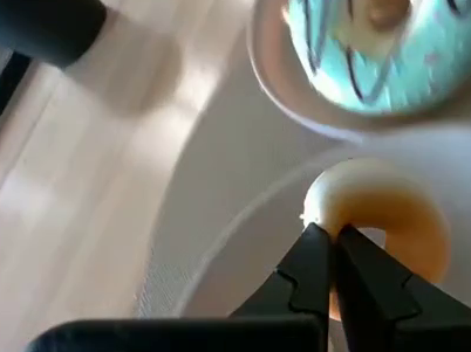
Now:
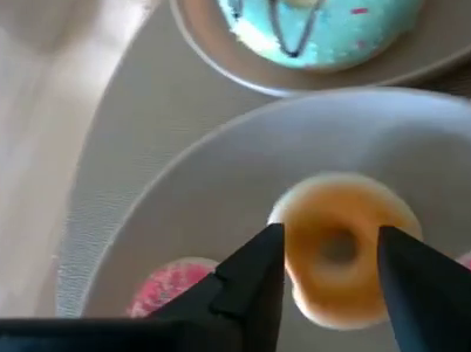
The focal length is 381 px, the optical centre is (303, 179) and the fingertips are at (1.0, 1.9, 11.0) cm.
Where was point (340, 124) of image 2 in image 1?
[416, 164]
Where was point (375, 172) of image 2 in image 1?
[450, 212]
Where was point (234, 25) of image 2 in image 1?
[312, 76]
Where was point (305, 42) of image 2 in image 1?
[379, 89]
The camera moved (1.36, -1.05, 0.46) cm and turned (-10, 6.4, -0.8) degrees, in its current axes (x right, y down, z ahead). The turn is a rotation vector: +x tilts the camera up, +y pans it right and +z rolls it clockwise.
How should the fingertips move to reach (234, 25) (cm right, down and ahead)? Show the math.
Same point in image 1: (312, 76)
Lens distortion: small
With the camera's turn undone = (312, 76) rotated by (10, -6.4, 0.8) degrees = (270, 0)
Shift in x = 270 − 234 = 36 px
Pixels from centre = 270 − 303 = -33 px
Depth = (focal length × move right − pixels from centre × move ahead) ÷ shift = (381 × 1.36 − (-33) × 0.46) ÷ 36 = (518.16 − (-15.18)) ÷ 36 = 533.34 ÷ 36 = 14.8 cm
Right of the camera = (x − centre x) × depth ÷ focal length = (234 − 303) × 14.8 ÷ 381 = -2.7 cm
Down from the camera = (y − centre y) × depth ÷ focal length = (25 − 179) × 14.8 ÷ 381 = -6.0 cm
Offset = (right, down, depth) − fingertips = (-2.7, -6.0, 14.8) − (1.0, 1.9, 11.0) = (-3.7, -7.9, 3.8) cm
Would the fingertips close on that exact spot? no
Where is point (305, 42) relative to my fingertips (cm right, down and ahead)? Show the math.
Same point in image 1: (379, 89)
Lens distortion: small
With the camera's turn undone = (379, 89) rotated by (10, -6.4, 0.8) degrees = (340, 18)
Shift in x = 340 − 305 = 35 px
Pixels from centre = 340 − 303 = 37 px
Depth = (focal length × move right − pixels from centre × move ahead) ÷ shift = (381 × 1.36 − 37 × 0.46) ÷ 35 = (518.16 − 17.02) ÷ 35 = 501.14 ÷ 35 = 14.3 cm
Right of the camera = (x − centre x) × depth ÷ focal length = (305 − 303) × 14.3 ÷ 381 = 0.1 cm
Down from the camera = (y − centre y) × depth ÷ focal length = (42 − 179) × 14.3 ÷ 381 = -5.1 cm
Offset = (right, down, depth) − fingertips = (0.1, -5.1, 14.3) − (1.0, 1.9, 11.0) = (-0.9, -7.0, 3.3) cm
Would the fingertips close on that exact spot? no
